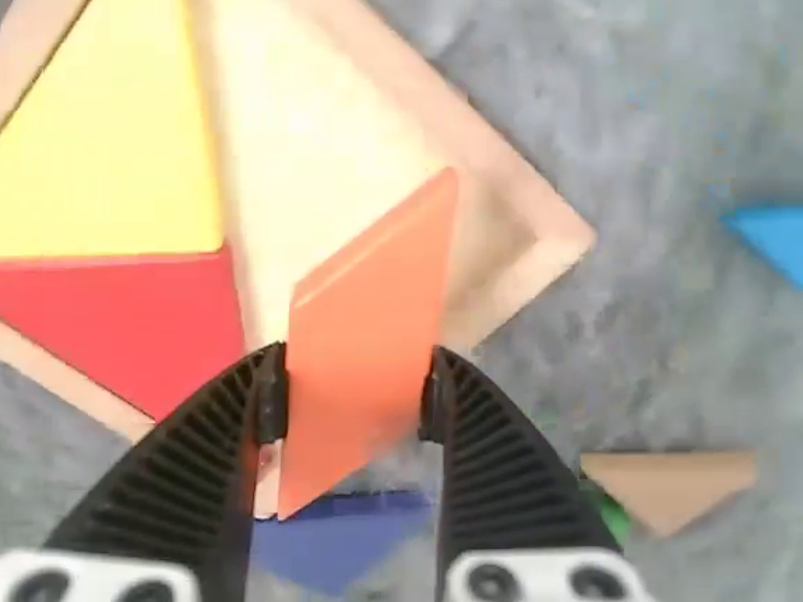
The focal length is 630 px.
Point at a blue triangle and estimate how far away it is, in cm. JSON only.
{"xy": [768, 231], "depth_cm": 15.7}
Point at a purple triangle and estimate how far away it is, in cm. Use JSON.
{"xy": [330, 539], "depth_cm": 20.4}
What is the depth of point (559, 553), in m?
0.079
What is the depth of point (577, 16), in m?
0.145
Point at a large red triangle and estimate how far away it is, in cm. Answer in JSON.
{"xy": [106, 324], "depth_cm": 16.2}
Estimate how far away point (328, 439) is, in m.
0.138
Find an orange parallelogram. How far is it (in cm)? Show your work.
Pixel: (363, 330)
Edges: (289, 334), (432, 351)
Size in the image = √((432 − 289)² + (351 − 334)²) = 144 px
Actual size ≈ 2.9 cm
Distance = focal length × actual size ÷ size in the image = 630 × 2.9 ÷ 144 = 12.7 cm
